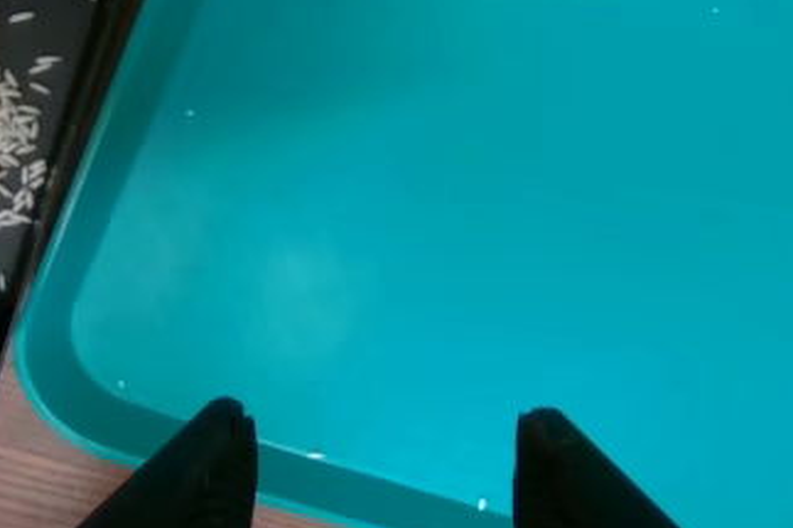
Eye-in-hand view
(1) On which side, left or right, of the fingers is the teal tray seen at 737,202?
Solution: Right.
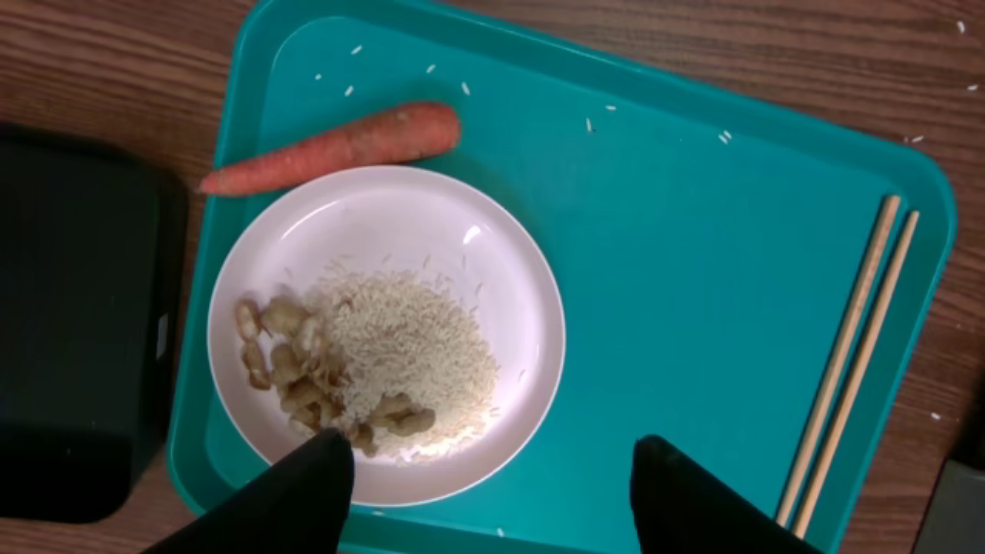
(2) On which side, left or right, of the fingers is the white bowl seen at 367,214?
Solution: Left.
